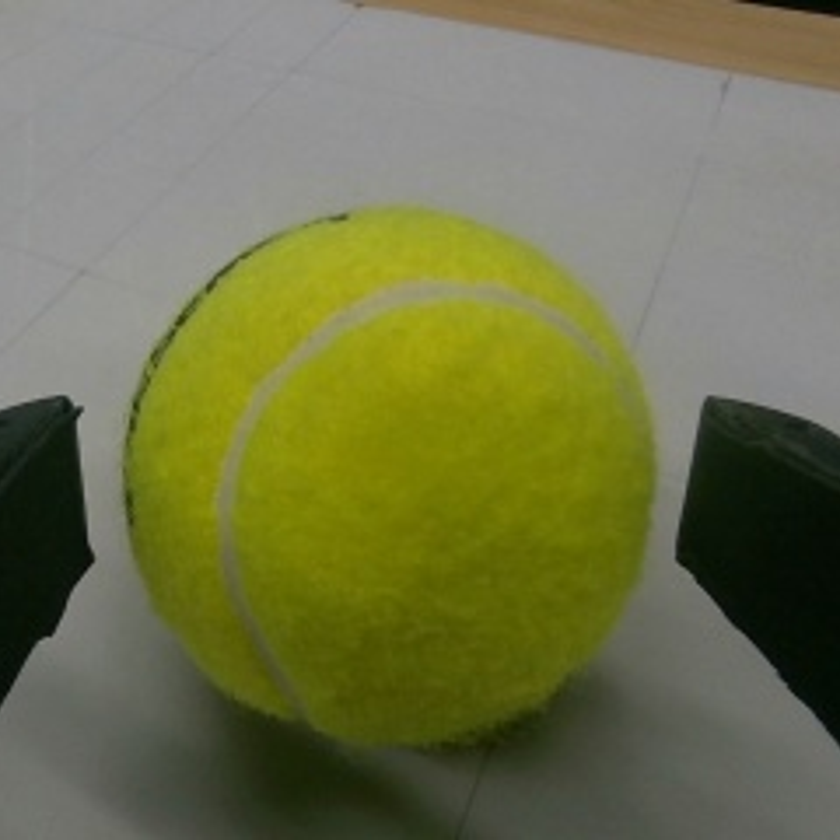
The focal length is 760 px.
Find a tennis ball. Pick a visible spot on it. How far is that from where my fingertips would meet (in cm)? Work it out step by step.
Where the fingertips would meet: at (380, 464), depth: about 11.2 cm
Tennis ball: at (393, 474), depth: about 6.9 cm
Forward = object depth - fingertip depth = 6.9 - 11.2 = -4.3 cm
Right of the fingertips: about -0.2 cm
Down from the fingertips: about -0.2 cm
Total distance = sqrt(forward^2 + right^2 + down^2) = sqrt((-4.3)^2 + (-0.2)^2 + (-0.2)^2) = 4.3 cm
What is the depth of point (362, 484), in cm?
6.9
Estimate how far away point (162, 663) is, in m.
0.12
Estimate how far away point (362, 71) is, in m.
0.23
